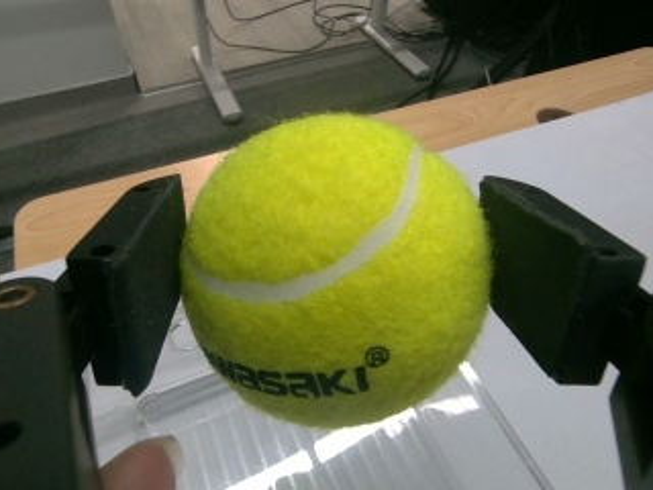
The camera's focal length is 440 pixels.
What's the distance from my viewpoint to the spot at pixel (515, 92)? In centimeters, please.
53.4 centimeters.
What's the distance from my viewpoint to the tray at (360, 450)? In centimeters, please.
24.0 centimeters.
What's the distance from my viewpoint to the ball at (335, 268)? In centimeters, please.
6.5 centimeters.
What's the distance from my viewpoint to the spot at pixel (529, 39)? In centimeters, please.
148.4 centimeters.
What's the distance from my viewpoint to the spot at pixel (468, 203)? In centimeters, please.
8.0 centimeters.
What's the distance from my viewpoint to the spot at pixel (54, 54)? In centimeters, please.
150.4 centimeters.
